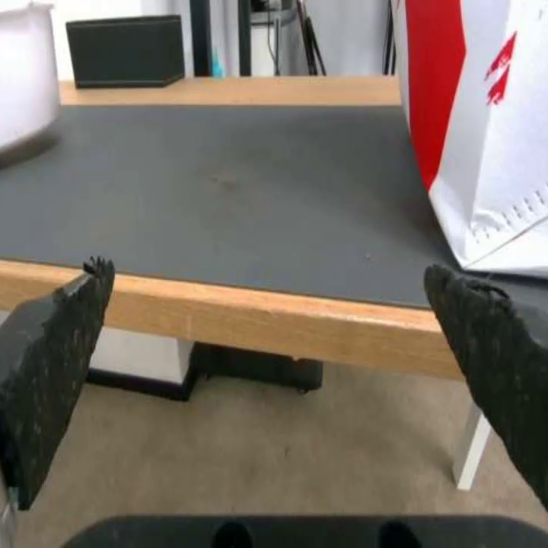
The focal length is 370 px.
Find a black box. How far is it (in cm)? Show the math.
Location: (135, 52)
Opposite edges: (71, 56), (182, 49)
Span in pixels = sqrt((182 - 71)^2 + (56 - 49)^2) = 111 px
Actual span: about 22.2 cm
Depth = focal length * actual span / span in pixels = 370 * 22.2 / 111 = 74.0 cm
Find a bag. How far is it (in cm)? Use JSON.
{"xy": [501, 74], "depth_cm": 17.9}
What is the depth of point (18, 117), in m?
0.405
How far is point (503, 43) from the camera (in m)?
0.175
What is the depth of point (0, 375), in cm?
7.6
